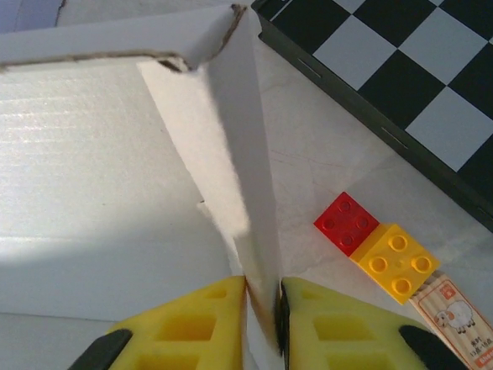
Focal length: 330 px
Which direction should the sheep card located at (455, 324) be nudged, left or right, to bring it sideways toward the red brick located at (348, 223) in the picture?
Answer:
left
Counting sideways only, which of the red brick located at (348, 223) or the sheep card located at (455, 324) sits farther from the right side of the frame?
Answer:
the red brick
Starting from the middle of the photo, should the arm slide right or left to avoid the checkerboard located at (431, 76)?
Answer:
left
